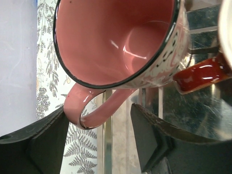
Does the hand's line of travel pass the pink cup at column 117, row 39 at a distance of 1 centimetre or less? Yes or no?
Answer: no
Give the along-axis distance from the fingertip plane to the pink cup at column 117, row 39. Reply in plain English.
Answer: Along the tool axis, the pink cup at column 117, row 39 sits beyond the tool tip by 6.9 centimetres.
